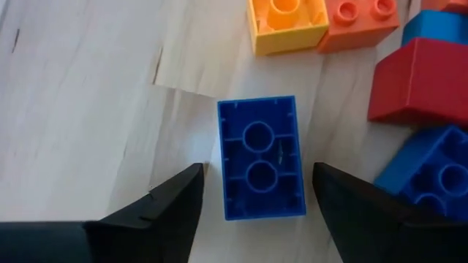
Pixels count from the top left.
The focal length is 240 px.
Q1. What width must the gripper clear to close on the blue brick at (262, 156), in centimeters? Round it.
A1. It's about 3 centimeters across.

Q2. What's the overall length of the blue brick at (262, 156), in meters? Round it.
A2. Approximately 0.05 meters.

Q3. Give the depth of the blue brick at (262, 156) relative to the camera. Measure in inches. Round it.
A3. Around 4 inches.

